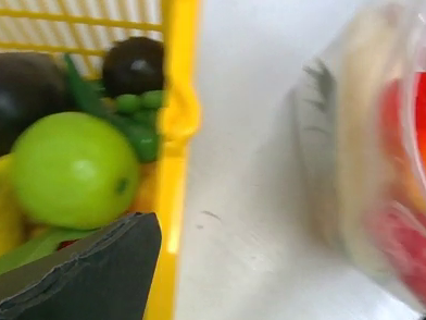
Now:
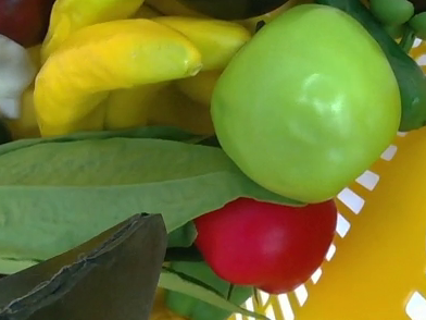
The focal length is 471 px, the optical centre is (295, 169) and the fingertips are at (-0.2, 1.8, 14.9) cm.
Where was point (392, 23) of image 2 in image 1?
[132, 110]
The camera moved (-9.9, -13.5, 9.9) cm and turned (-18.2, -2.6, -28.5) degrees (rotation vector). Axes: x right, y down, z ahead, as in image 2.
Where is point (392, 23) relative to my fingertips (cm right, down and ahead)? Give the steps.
Same point in image 1: (132, 110)
Lens distortion: small
Without the rotation = (132, 110) rotated by (18.2, 2.6, 28.5) degrees = (229, -123)
Shift in x = 229 - 392 = -163 px
Pixels from centre = 229 - 295 = -66 px
Depth = (focal length * move right - pixels from centre * move ahead) / shift = (471 * (-9.9) - (-66) * 9.9) / (-163) = (-4662.9 - (-653.4)) / (-163) = -4009.5 / (-163) = 24.6 cm
Right of the camera = (x - centre x) * depth / focal length = (392 - 295) * 24.6 / 471 = 5.1 cm
Down from the camera = (y - centre y) * depth / focal length = (23 - 169) * 24.6 / 471 = -7.6 cm
Offset = (right, down, depth) - fingertips = (5.1, -7.6, 24.6) - (-0.2, 1.8, 14.9) = (5.3, -9.4, 9.7) cm
Would the fingertips close on that exact spot? no
